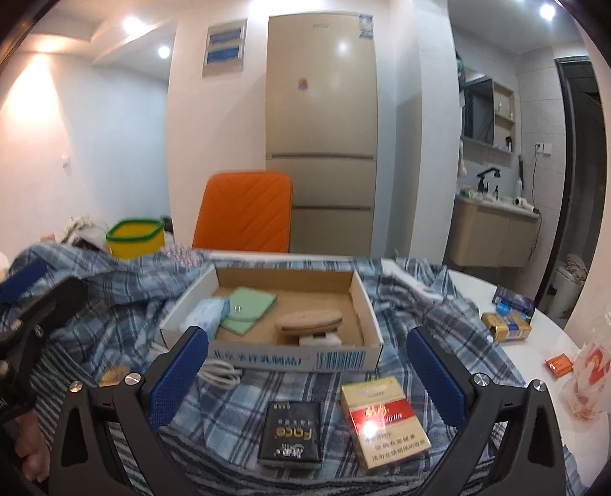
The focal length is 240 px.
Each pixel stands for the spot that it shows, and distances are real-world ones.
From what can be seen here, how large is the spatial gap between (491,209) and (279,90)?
1.333m

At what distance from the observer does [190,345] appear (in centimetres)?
8.7

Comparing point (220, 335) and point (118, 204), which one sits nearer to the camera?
point (220, 335)

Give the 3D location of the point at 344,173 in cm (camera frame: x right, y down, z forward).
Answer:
(18.0, -34.6, 106.5)

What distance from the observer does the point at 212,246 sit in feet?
2.554

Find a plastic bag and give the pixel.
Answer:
[592,377]

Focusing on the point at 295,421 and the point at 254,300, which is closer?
the point at 295,421

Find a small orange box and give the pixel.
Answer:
(559, 365)

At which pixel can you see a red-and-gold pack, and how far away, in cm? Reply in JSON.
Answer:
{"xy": [385, 424], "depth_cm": 14.8}

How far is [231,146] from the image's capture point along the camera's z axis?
59.95 inches

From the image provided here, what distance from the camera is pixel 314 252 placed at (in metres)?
1.212

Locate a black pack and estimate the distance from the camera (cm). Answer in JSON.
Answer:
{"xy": [292, 436], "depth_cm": 14.4}

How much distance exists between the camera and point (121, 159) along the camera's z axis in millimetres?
2174

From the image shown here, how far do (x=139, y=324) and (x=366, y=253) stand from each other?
1.082m

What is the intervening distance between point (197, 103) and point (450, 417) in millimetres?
1954

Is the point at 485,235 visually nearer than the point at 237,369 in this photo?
No

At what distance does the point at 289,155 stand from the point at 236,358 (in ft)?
3.254

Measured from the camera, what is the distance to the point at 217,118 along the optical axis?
1448 millimetres

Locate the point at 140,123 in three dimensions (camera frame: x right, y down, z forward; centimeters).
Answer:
(-218.8, -169.2, 229.3)

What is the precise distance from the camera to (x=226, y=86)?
1.354m

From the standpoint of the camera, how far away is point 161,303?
0.316 metres
